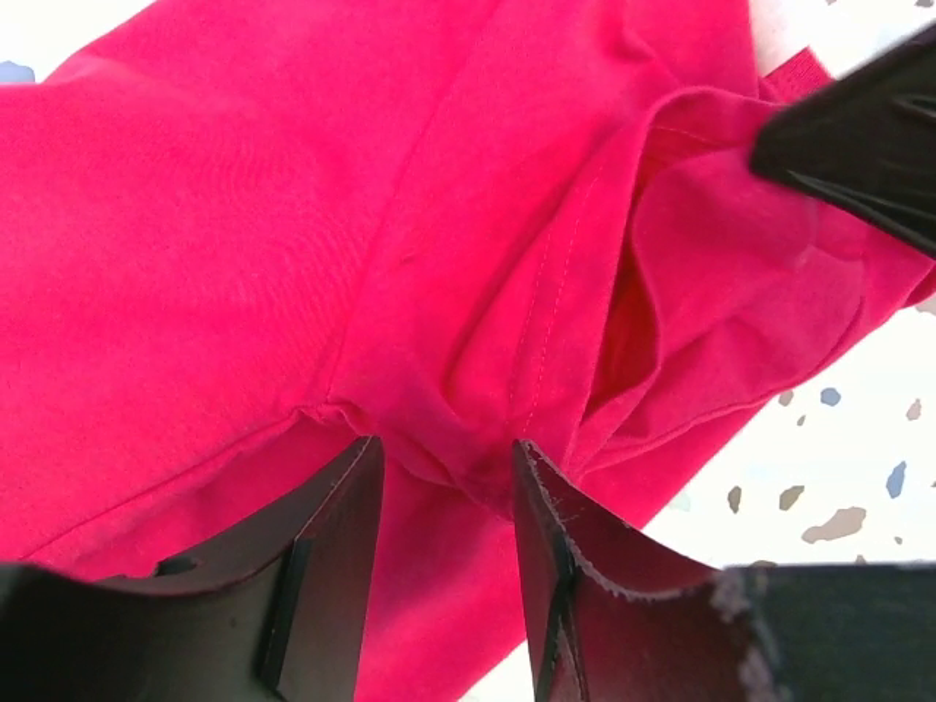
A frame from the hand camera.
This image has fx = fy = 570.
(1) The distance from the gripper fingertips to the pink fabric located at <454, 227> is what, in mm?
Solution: 60
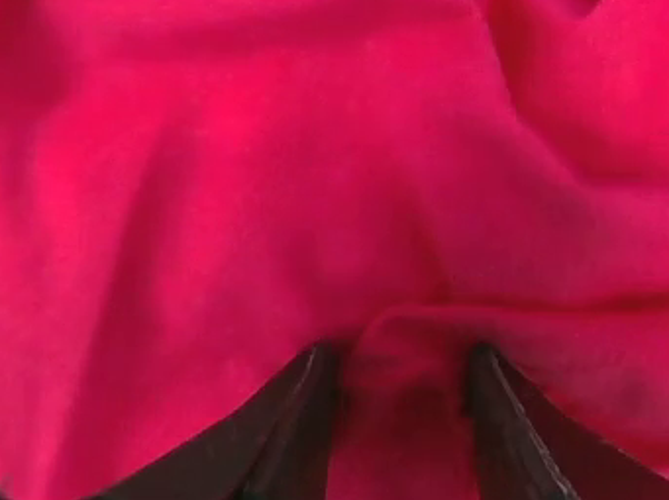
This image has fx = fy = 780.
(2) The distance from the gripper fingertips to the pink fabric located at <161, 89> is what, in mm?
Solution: 66
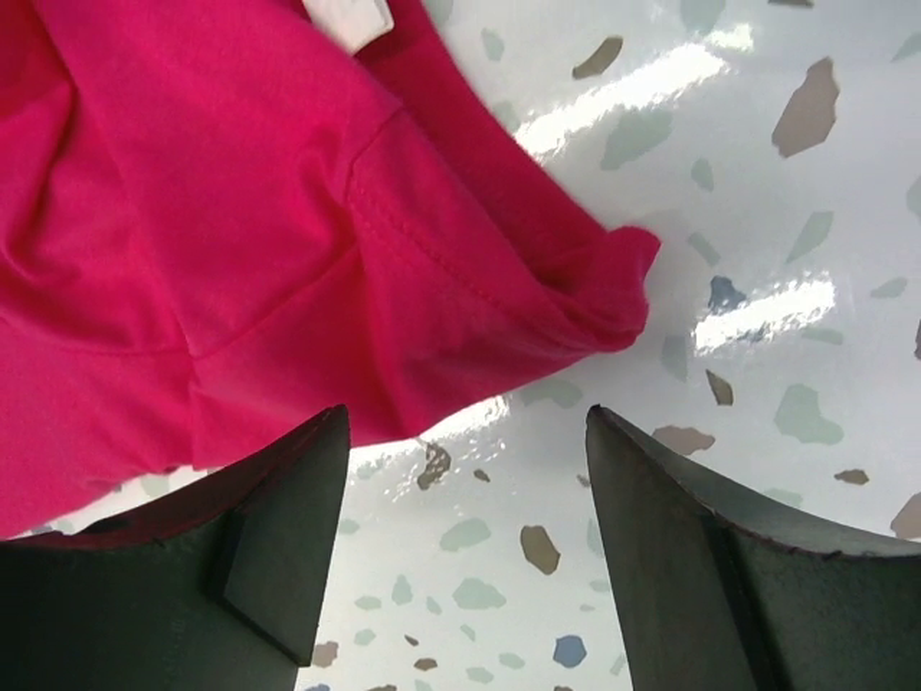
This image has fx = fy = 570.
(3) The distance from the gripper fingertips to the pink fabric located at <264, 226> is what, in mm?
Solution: 83
